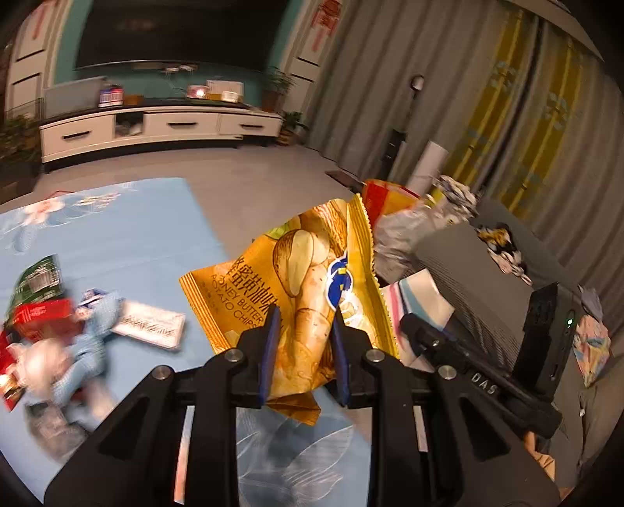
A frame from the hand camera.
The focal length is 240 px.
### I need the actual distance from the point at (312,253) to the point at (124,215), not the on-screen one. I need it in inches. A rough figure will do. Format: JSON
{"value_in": 15}

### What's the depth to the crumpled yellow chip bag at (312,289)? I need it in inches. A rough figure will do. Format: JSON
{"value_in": 4}

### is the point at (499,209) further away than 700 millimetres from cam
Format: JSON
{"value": true}

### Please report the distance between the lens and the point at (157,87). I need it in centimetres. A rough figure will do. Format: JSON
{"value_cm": 128}

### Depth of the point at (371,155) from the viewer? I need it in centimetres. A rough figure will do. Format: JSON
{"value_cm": 205}

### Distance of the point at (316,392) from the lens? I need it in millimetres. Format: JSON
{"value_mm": 233}

